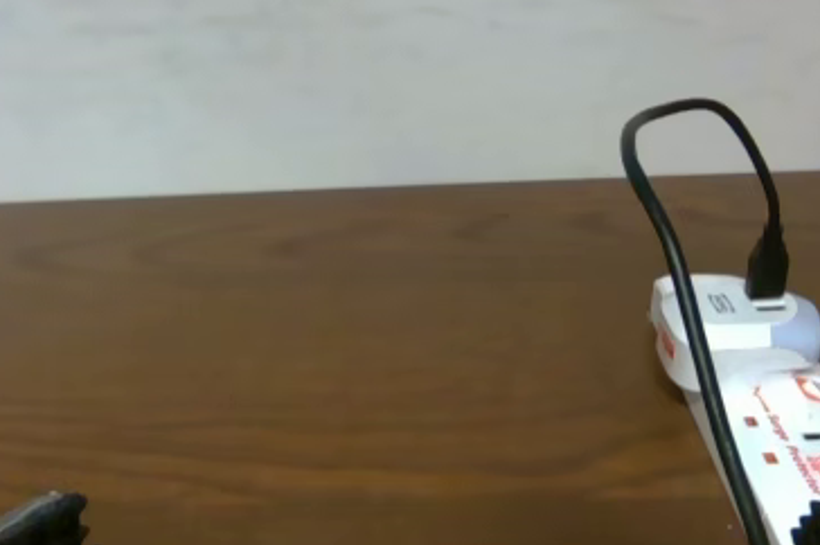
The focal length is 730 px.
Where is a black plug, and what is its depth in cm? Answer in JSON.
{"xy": [769, 253], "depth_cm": 32.9}
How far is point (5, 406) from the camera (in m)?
0.40
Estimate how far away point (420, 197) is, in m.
0.60
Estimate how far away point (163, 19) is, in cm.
56.0
